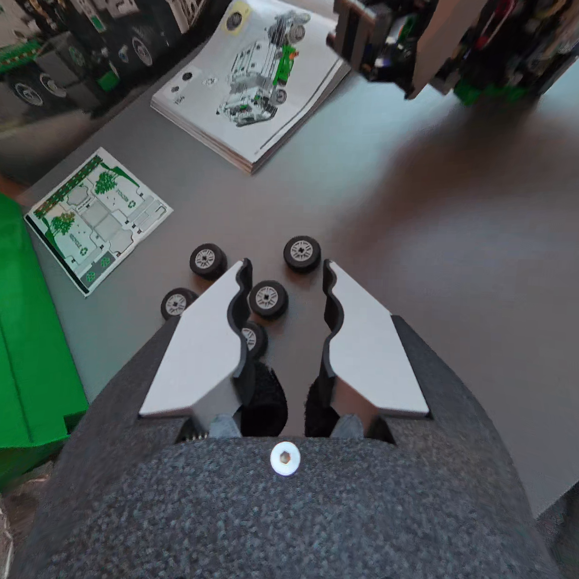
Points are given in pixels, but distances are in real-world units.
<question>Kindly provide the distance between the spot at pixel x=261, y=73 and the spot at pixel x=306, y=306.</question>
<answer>The real-world distance between the spot at pixel x=261, y=73 and the spot at pixel x=306, y=306 is approximately 10.4 inches.</answer>
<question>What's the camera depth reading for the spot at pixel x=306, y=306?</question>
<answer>The photo places the spot at pixel x=306, y=306 at a depth of 7.7 inches.</answer>
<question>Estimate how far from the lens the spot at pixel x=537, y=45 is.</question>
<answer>From the look of it, the spot at pixel x=537, y=45 is 5.8 inches from the camera.</answer>
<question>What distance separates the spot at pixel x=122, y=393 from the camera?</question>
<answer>Seen from the camera, the spot at pixel x=122, y=393 lies at a depth of 2.6 inches.</answer>
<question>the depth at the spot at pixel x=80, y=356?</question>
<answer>The spot at pixel x=80, y=356 has a depth from the camera of 8.5 inches.</answer>
